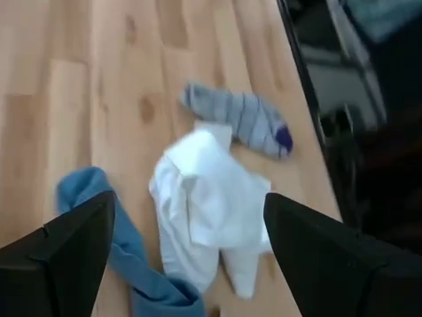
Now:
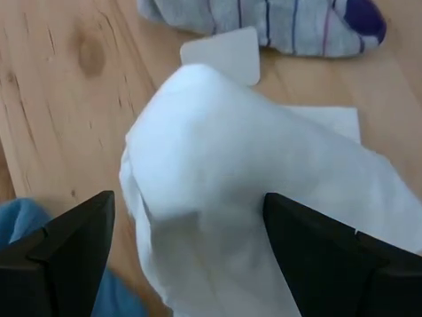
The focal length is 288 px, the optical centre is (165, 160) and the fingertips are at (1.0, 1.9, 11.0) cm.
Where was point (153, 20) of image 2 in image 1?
[185, 106]
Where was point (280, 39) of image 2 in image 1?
[243, 135]
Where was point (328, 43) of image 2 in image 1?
[265, 146]
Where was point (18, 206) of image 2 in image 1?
[94, 170]
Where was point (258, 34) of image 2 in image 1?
[233, 129]
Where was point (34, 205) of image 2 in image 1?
[102, 173]
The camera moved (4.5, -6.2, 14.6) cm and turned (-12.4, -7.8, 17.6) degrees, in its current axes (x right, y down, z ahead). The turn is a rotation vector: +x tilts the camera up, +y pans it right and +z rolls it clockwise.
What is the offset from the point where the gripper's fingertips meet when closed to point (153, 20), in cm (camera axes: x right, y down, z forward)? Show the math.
Match in image 1: (185, 106)
Lens distortion: small
Without the rotation = (185, 106) rotated by (12.4, 7.8, -17.6) degrees = (198, 27)
Parallax in x = 198 - 153 = 45 px
Pixels from centre = 198 - 165 = 33 px
Depth = (focal length · move right - pixels from centre · move ahead) / parallax = (288 · 4.5 - 33 · 14.6) / 45 = (1296 - 481.8) / 45 = 814.2 / 45 = 18.1 cm
Right of the camera = (x - centre x) · depth / focal length = (153 - 165) · 18.1 / 288 = -0.8 cm
Down from the camera = (y - centre y) · depth / focal length = (20 - 160) · 18.1 / 288 = -8.8 cm
Offset = (right, down, depth) - fingertips = (-0.8, -8.8, 18.1) - (1.0, 1.9, 11.0) = (-1.8, -10.7, 7.1) cm
Between the fingers? no
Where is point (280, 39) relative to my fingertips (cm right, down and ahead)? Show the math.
Match in image 1: (243, 135)
Lens distortion: small, but the shift is too small to rely on once the turn is undone
Depth by eye ≈ 19.2 cm
Right of the camera = (x - centre x) · depth / focal length = (280 - 165) · 19.2 / 288 = 7.7 cm
Down from the camera = (y - centre y) · depth / focal length = (39 - 160) · 19.2 / 288 = -8.1 cm
Offset = (right, down, depth) - fingertips = (7.7, -8.1, 19.2) - (1.0, 1.9, 11.0) = (6.7, -10.0, 8.2) cm
Between the fingers? no
